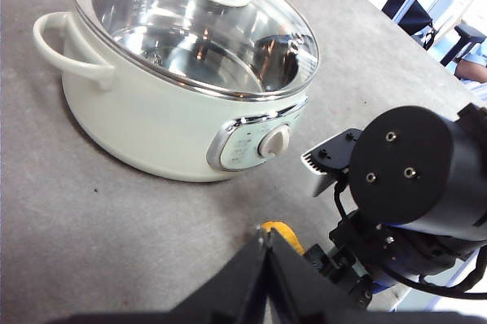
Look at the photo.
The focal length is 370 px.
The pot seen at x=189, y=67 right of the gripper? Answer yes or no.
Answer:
No.
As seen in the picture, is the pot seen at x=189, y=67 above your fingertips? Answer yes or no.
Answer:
Yes.
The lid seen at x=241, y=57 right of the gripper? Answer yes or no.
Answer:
No.
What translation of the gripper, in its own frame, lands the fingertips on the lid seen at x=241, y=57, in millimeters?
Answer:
Left by 32 mm, up by 37 mm, forward by 366 mm.
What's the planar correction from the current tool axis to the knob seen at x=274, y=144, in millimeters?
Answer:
Right by 6 mm, down by 37 mm.
